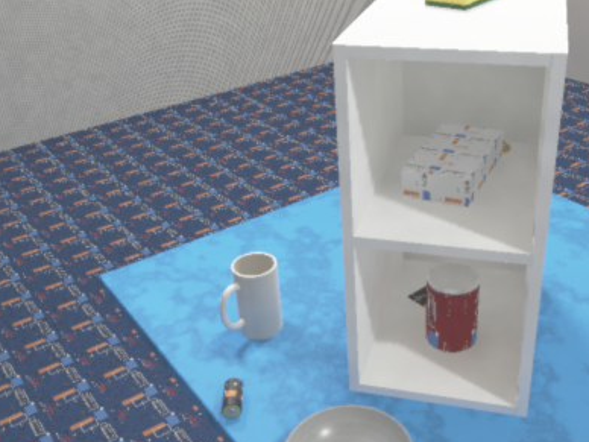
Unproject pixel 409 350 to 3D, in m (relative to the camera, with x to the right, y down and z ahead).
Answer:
(0.165, 0.186, 1.007)

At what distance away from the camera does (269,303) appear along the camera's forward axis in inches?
41.47

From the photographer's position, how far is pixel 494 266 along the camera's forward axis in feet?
3.819

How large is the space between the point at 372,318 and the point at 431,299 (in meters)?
0.092

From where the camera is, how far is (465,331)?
971mm

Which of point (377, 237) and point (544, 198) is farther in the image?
point (377, 237)

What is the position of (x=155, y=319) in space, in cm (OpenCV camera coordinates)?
(-21.9, 15.7, 114.7)

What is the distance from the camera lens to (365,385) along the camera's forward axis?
954 mm

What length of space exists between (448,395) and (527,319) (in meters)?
0.168

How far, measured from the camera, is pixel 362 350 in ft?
3.127

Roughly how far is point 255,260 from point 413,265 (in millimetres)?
286

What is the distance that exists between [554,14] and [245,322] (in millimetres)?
613

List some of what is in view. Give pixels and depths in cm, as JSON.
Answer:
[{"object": "box", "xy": [453, 164], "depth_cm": 90.3}, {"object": "can", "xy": [451, 307], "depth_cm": 94.9}, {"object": "mug", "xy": [254, 296], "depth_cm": 104.1}]

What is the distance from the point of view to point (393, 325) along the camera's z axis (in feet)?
3.470

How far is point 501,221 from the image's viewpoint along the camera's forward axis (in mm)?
847

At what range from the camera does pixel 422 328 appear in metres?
1.045
